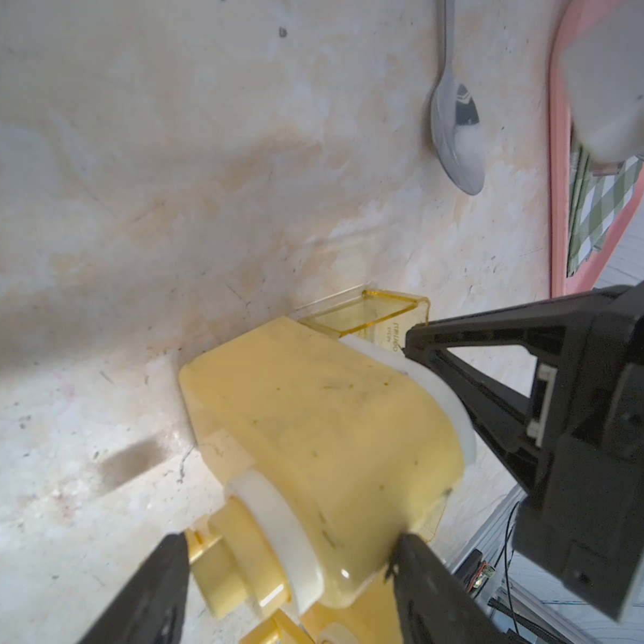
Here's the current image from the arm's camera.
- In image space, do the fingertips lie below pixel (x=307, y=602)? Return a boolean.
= false
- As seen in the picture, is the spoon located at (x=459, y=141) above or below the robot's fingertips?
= above
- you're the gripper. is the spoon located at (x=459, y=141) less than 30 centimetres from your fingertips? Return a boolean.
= true
